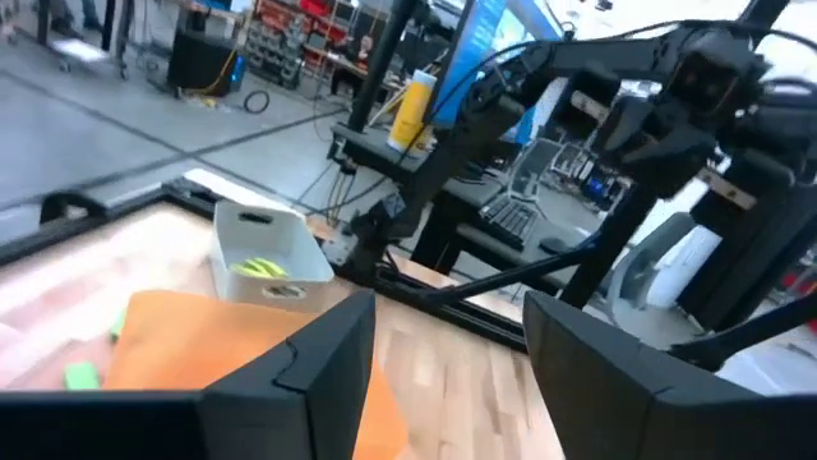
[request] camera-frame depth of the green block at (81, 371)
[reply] 378 mm
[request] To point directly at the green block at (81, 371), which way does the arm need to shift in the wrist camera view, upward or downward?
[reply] down
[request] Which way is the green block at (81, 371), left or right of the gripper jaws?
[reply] left
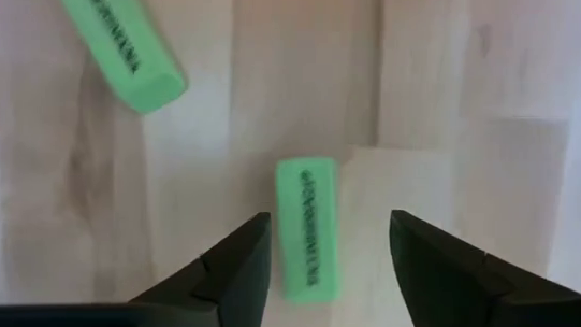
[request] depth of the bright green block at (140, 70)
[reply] 122 mm
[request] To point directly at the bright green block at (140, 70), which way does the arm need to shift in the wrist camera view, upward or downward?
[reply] up
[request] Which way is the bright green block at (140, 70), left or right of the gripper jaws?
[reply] left
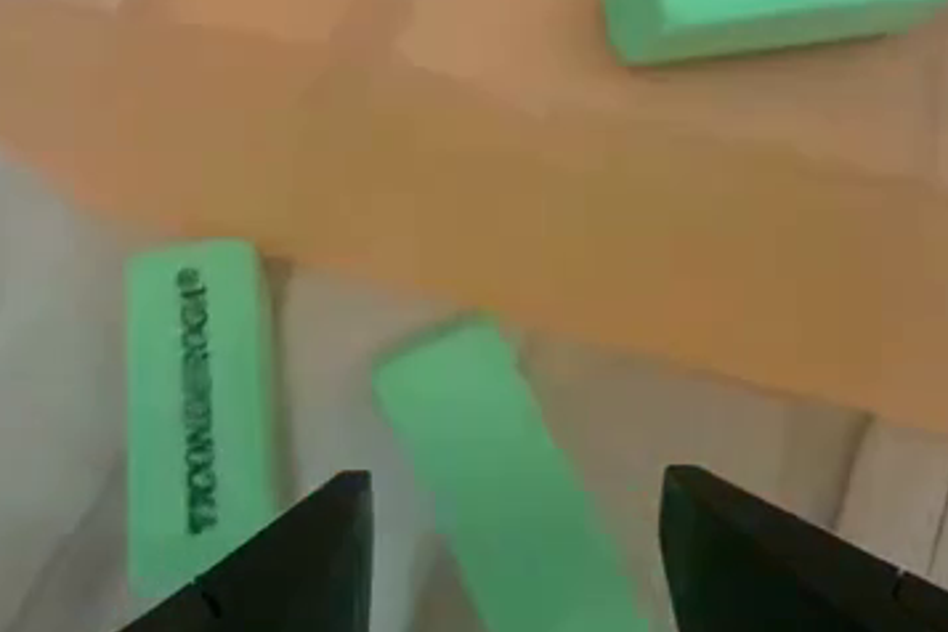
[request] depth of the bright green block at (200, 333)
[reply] 138 mm
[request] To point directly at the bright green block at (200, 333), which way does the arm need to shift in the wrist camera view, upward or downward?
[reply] up
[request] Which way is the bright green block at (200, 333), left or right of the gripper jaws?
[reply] left
